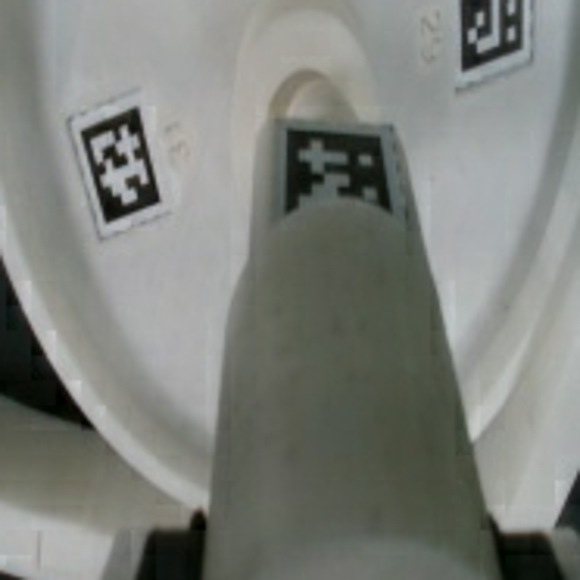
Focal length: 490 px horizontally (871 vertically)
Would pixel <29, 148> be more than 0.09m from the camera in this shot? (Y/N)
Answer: Y
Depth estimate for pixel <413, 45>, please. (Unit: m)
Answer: 0.159m
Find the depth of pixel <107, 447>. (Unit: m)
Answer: 0.197m
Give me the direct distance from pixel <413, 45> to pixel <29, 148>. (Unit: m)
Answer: 0.122m
